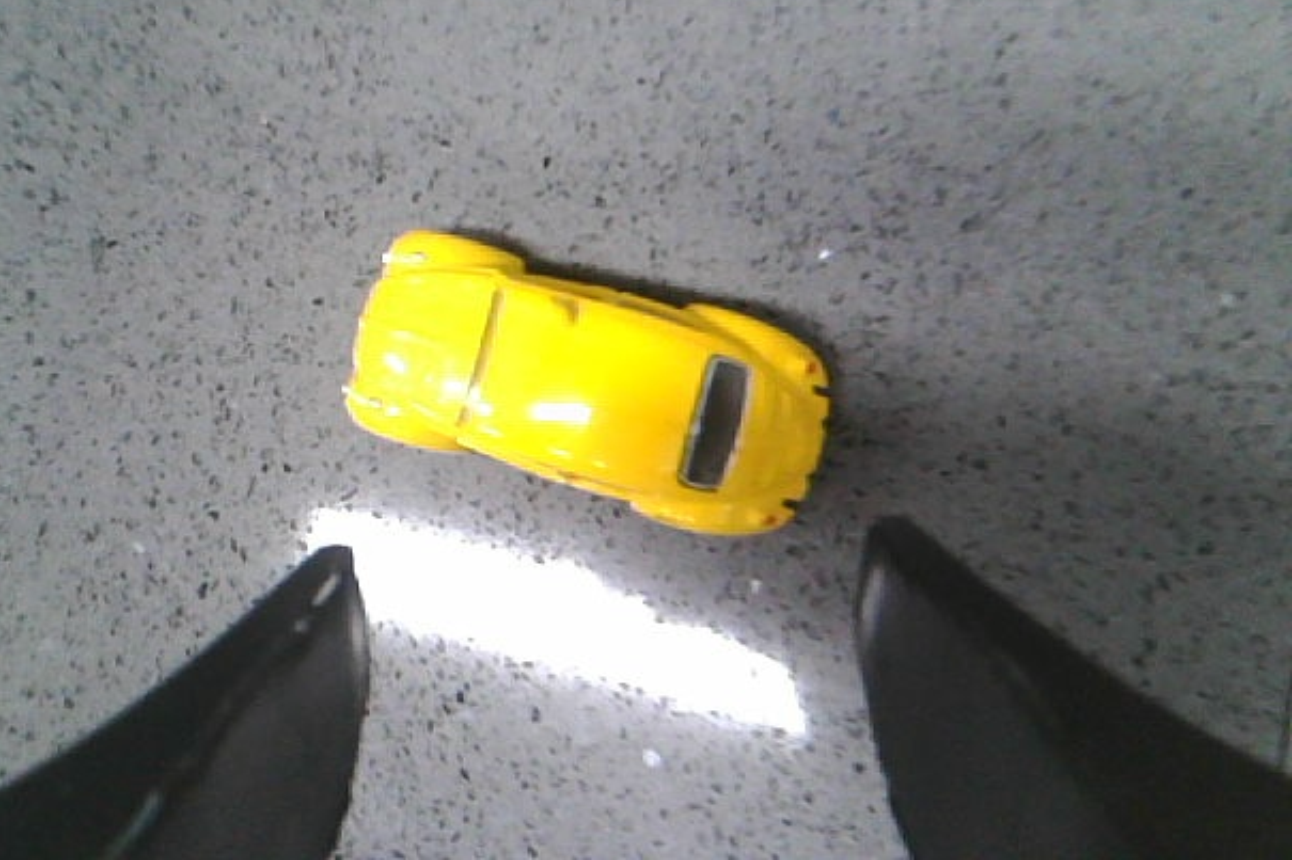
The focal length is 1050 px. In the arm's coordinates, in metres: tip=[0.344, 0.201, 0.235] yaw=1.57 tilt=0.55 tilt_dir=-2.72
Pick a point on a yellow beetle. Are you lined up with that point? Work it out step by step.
Yellow beetle: pixel (682, 412)
Spot straight below the gripper: (761, 540)
Error right in the picture: about -0.010 m
Error up in the picture: about 0.027 m
Picture right, in the arm's axes = (cos(yaw), sin(yaw)) = (cos(1.57), sin(1.57)) = (0.001, 1.000)
Picture up, in the arm's axes = (-sin(yaw), cos(yaw)) = (-1.000, 0.001)
Move = error right * picture right + error up * picture up = -0.010 * (0.001, 1.000) + 0.027 * (-1.000, 0.001) = (-0.027, -0.010) m
New position = tip + move = (0.344, 0.201) + (-0.027, -0.010) = (0.317, 0.191) m
Length of the move = sqrt((-0.027)^2 + (-0.010)^2) = 0.029 m
Lined up (within 0.02 m)? 0.029 >= 0.02, so no
